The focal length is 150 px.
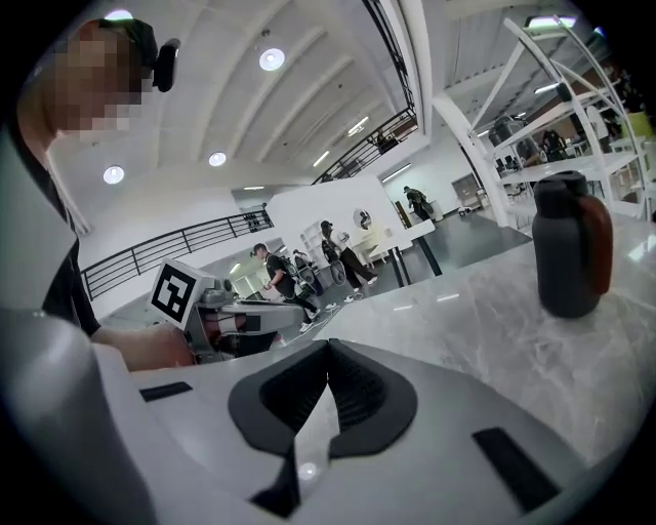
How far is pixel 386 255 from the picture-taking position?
376.2 cm

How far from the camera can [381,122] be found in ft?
18.913

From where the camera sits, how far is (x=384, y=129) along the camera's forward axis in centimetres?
397.8

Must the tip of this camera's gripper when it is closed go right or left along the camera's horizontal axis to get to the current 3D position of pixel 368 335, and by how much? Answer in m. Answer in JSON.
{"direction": "right", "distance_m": 0.119}

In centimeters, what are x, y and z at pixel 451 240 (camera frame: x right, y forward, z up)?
(244.4, 262.7, 47.0)

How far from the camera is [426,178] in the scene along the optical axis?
4.379 m

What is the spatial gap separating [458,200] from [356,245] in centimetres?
390.7

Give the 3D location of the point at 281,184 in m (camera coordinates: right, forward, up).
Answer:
(-2.181, 6.388, 3.609)

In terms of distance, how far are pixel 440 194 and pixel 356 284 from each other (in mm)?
4449

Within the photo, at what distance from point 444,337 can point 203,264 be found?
191.46 inches

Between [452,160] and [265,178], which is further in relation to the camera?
[265,178]

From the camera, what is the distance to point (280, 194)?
4.770m

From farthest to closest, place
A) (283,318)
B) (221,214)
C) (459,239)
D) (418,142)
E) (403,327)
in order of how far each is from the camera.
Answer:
(221,214), (418,142), (459,239), (403,327), (283,318)

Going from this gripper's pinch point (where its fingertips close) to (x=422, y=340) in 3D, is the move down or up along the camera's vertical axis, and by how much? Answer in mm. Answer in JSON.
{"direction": "down", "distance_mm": 115}

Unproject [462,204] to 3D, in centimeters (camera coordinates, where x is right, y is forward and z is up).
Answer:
(437.4, 398.5, 195.1)

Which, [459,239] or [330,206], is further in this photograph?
[330,206]

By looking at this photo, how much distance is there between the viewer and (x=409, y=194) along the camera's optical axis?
4.333 meters

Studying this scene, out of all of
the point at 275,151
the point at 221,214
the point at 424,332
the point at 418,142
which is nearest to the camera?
the point at 424,332

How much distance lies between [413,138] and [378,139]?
1138 mm

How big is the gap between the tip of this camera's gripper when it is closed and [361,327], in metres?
0.420

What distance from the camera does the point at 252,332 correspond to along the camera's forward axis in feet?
0.530

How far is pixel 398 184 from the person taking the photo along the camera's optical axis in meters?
4.951

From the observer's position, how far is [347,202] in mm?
3791

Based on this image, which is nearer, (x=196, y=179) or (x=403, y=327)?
(x=403, y=327)

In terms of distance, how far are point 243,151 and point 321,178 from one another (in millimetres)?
3336

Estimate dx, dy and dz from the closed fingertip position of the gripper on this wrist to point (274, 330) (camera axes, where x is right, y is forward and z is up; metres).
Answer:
(-0.060, 0.066, -0.028)

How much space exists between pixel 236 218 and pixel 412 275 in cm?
534.6
